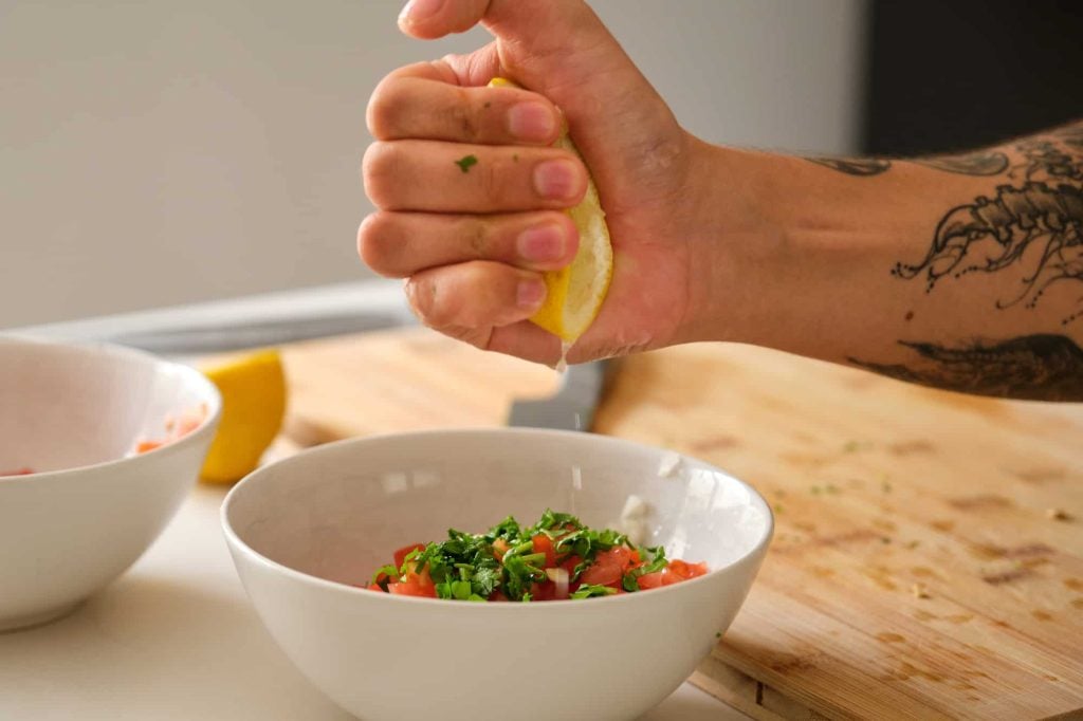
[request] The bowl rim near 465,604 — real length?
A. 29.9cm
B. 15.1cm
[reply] B
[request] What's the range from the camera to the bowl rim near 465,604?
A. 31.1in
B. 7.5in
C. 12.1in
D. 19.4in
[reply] D
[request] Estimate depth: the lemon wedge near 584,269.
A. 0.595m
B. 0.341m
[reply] A
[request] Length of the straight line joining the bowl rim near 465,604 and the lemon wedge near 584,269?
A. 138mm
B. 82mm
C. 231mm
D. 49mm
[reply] A
